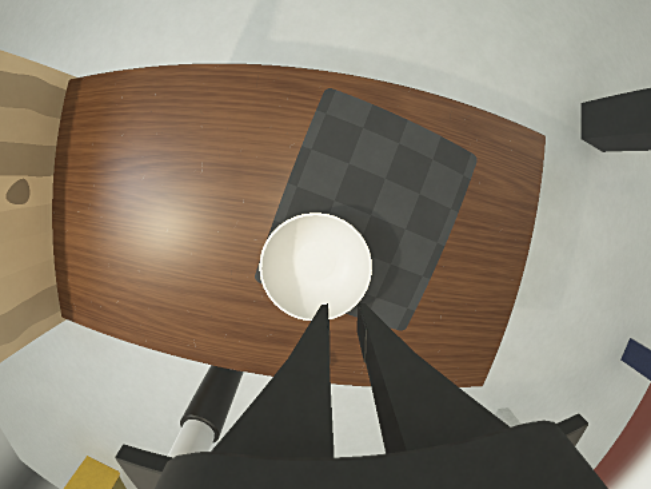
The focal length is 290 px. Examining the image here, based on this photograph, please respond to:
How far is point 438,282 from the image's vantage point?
0.45 meters

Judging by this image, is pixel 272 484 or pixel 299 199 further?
pixel 299 199

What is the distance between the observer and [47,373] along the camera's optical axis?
144.5 cm

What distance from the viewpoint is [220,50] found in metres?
1.10

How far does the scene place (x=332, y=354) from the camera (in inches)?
18.52

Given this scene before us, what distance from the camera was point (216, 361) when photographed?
0.47 metres

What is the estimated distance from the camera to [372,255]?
438 mm

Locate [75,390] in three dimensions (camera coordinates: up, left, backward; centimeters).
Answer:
(-112.8, 195.1, -146.7)

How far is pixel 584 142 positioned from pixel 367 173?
178.9cm

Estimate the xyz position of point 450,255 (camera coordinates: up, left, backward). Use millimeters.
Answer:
(-18, -202, -442)

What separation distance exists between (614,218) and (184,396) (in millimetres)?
3040

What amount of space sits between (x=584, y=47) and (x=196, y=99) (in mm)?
2333

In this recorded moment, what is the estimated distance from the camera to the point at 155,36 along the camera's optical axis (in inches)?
41.81

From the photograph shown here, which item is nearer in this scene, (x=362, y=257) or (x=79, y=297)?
(x=362, y=257)

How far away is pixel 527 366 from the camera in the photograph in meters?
1.47

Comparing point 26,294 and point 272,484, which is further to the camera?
point 26,294

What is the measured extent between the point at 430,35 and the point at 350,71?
0.47m
